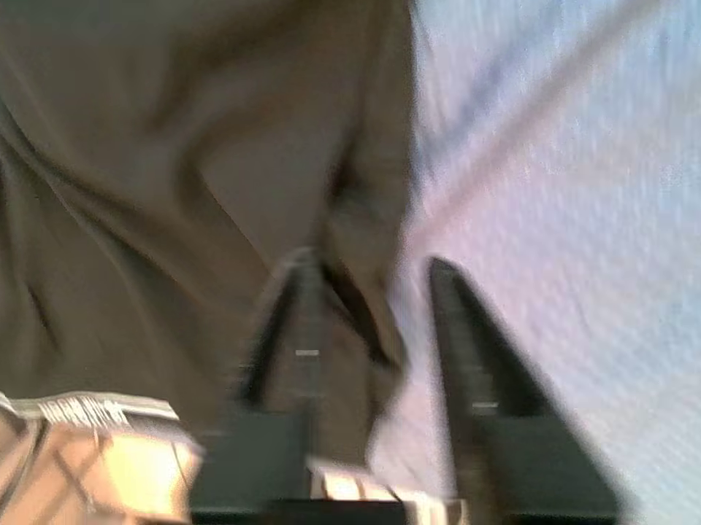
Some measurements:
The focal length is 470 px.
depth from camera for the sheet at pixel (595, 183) 16.8 cm
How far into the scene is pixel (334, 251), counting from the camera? 19.6 cm
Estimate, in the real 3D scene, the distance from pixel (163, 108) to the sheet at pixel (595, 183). 16.3 cm
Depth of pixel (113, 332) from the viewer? 26.9 cm
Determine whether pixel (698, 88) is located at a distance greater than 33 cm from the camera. No
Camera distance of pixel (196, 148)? 19.0 cm
